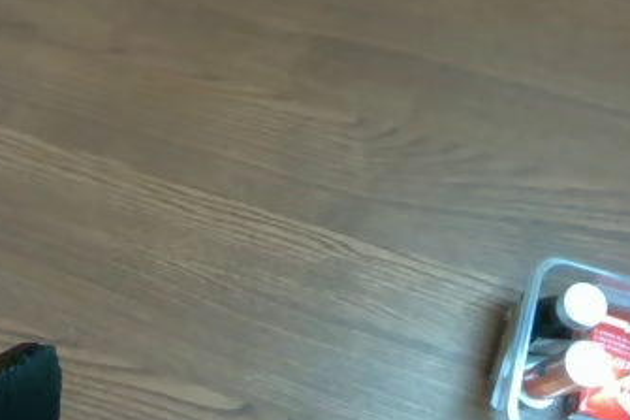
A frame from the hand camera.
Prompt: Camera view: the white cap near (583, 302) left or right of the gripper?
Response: right

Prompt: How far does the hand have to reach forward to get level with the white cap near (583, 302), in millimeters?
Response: 268

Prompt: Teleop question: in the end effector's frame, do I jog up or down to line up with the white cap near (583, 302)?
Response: down

